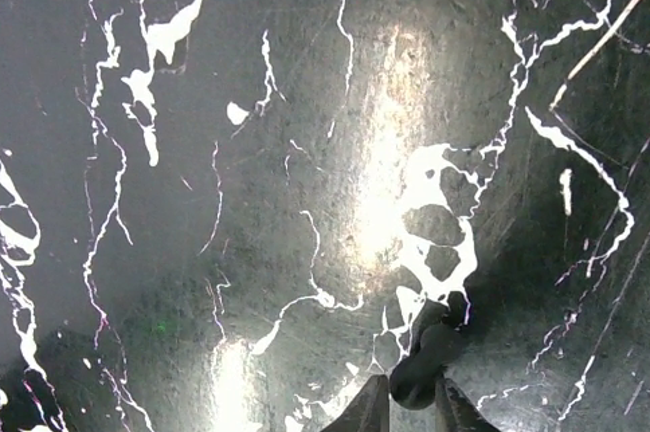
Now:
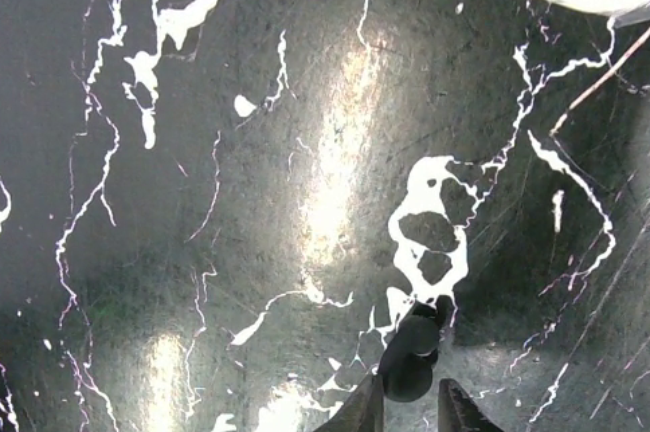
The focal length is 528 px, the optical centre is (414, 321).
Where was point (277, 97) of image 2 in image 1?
[267, 100]
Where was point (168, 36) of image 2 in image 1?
[158, 52]
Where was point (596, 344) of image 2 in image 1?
[624, 333]
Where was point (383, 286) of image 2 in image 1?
[392, 286]
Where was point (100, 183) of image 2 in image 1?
[114, 204]
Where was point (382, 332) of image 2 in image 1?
[396, 333]
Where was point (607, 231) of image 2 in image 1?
[624, 209]
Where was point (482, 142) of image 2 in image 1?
[478, 125]
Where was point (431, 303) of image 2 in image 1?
[443, 301]
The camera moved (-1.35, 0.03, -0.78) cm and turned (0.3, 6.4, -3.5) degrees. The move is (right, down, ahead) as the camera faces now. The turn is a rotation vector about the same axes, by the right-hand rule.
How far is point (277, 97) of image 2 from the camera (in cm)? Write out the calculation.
Match in image 1: (267, 100)
Lens distortion: small
With the camera's turn undone = (267, 100) rotated by (-0.3, -6.4, 3.5) degrees = (216, 84)
Shift in x = 216 - 277 = -61 px
Pixels from centre = 216 - 414 = -198 px
Depth = (focal length · move right - pixels from centre · move ahead) / shift = (528 · (-1.35) - (-198) · (-0.78)) / (-61) = (-712.8 - 154.44) / (-61) = -867.24 / (-61) = 14.2 cm
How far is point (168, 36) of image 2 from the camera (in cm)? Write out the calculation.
Match in image 1: (158, 52)
Lens distortion: small
With the camera's turn undone = (158, 52) rotated by (-0.3, -6.4, 3.5) degrees = (100, 21)
Shift in x = 100 - 168 = -68 px
Pixels from centre = 100 - 414 = -314 px
Depth = (focal length · move right - pixels from centre · move ahead) / shift = (528 · (-1.35) - (-314) · (-0.78)) / (-68) = (-712.8 - 244.92) / (-68) = -957.72 / (-68) = 14.1 cm
